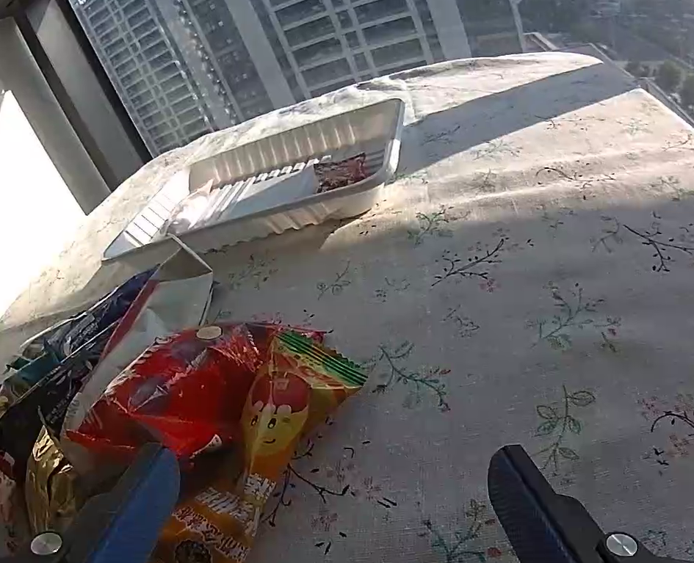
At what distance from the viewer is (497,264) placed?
22.9 centimetres

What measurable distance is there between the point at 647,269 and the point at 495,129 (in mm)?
223

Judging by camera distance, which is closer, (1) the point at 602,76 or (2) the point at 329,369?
(2) the point at 329,369

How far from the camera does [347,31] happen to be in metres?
0.659

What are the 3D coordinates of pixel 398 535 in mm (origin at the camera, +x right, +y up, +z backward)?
(18, -84, -135)

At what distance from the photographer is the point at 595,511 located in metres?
0.116

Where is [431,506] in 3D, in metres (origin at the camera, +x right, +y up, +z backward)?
(0.030, -0.076, -0.140)

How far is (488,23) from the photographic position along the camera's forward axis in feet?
1.983

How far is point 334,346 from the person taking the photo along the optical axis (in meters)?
0.222

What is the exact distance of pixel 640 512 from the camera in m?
0.109

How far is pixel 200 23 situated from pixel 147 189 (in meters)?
0.325

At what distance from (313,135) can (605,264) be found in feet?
1.113

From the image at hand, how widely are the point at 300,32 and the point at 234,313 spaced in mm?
588

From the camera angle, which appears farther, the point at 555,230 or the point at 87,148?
the point at 87,148

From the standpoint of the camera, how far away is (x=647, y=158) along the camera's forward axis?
263 mm

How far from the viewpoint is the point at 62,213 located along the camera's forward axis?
720 mm

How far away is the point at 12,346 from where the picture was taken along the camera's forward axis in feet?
1.278

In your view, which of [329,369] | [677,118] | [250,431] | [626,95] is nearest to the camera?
[250,431]

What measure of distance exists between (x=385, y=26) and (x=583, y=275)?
600 mm

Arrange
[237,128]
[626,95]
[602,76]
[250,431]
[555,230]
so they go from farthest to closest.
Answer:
1. [237,128]
2. [602,76]
3. [626,95]
4. [555,230]
5. [250,431]

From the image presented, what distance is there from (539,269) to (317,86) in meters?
0.626

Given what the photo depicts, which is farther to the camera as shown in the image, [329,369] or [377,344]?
[377,344]

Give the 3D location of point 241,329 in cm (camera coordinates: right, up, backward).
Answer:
(-4.8, -2.1, -20.2)
